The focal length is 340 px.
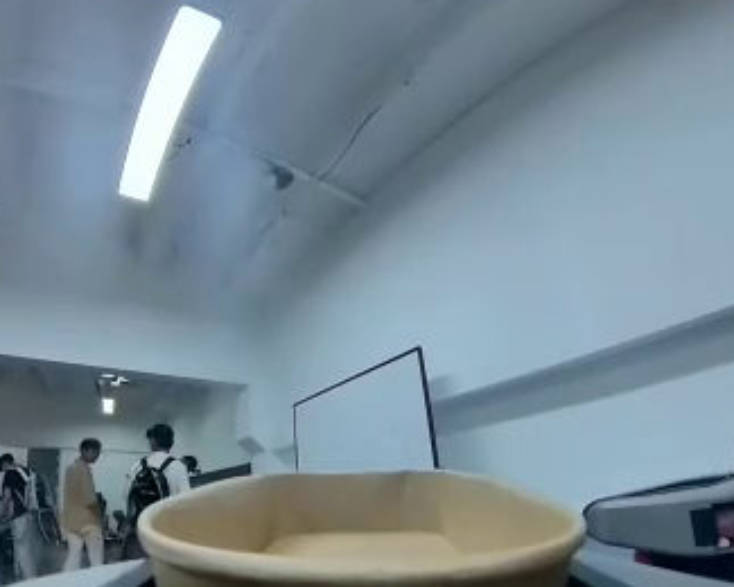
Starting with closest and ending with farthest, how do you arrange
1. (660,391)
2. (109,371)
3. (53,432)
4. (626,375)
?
(660,391), (626,375), (109,371), (53,432)

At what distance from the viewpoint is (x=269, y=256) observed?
319.2cm

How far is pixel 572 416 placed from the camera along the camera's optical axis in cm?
127.7

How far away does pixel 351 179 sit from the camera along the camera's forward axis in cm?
259.7

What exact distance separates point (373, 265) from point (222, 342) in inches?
70.84

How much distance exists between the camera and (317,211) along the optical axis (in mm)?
2802

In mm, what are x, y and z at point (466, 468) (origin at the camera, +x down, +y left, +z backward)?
(877, -525, -1552)

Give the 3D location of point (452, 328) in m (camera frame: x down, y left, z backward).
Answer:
(0.169, -0.442, -1.740)

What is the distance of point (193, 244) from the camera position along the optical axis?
3131mm

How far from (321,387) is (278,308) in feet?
4.013

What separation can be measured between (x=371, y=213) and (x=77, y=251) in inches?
104.26

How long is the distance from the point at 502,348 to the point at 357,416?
2.868ft

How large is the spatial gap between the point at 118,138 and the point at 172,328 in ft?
5.446

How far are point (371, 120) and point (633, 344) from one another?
193.8 cm

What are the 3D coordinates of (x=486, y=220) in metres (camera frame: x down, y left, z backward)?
(-0.401, -0.618, -1.799)

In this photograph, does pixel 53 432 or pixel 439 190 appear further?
pixel 53 432

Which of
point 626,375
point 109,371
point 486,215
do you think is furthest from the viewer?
point 109,371

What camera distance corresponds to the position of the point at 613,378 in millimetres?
1213

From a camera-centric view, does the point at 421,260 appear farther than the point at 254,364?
No

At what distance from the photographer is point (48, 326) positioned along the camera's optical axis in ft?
7.342

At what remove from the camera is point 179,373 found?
2789mm

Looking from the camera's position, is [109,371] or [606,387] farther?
[109,371]

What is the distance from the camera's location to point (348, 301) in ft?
8.261
